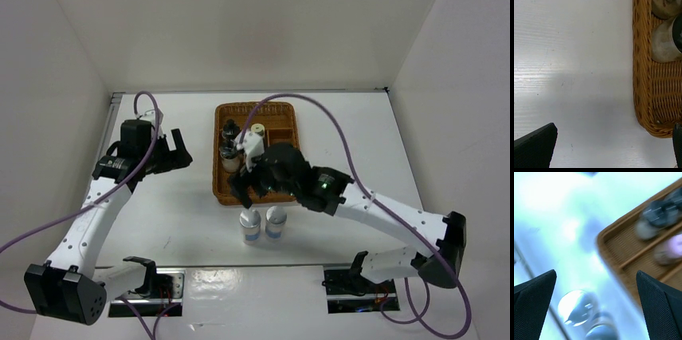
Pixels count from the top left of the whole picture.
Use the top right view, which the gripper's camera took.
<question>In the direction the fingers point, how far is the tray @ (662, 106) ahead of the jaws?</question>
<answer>149 mm.</answer>
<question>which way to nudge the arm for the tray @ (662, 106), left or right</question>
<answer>Right.</answer>
